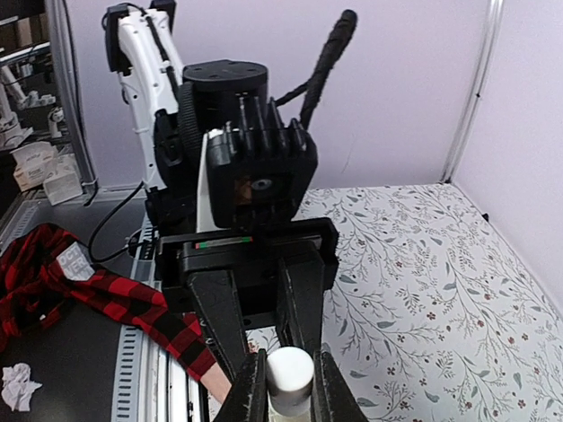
sensor-to-surface at column 155, row 277 distance - 0.503 m.
the surface at column 396, row 125 camera distance - 0.750 m.
direct distance the surface at column 528, row 109–the surface at column 305, row 288 - 0.753 m.
camera range to the surface at column 305, row 288 - 0.138 m.
estimated depth of the surface at column 464, row 129 - 0.760 m.
dist the surface at column 464, row 129 to the surface at column 65, row 374 - 1.072 m.
